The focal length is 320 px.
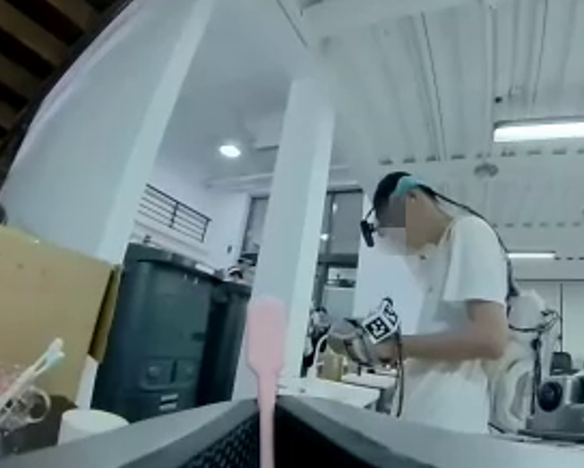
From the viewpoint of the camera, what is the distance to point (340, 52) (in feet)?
6.602

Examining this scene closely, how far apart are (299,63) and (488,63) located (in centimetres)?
111.7

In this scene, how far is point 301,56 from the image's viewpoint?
1765mm

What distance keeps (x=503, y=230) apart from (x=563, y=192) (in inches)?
47.45

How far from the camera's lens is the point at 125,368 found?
1049 mm

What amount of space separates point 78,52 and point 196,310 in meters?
1.564

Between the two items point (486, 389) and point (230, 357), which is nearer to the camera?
point (486, 389)

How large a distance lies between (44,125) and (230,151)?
13.009 ft

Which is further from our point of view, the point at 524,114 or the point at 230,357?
the point at 524,114

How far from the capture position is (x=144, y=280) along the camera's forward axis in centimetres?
116.5

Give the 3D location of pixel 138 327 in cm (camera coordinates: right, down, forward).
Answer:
(-57.4, 35.4, 111.8)

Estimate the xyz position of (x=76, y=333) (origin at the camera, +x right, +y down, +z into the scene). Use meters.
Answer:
(-0.497, 0.233, 0.645)

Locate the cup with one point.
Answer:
[93, 426]

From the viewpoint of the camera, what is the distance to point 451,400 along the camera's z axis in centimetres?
67.0

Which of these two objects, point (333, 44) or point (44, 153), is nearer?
point (44, 153)

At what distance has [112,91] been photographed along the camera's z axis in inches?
49.62

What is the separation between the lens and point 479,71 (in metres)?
1.908

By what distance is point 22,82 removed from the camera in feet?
4.640
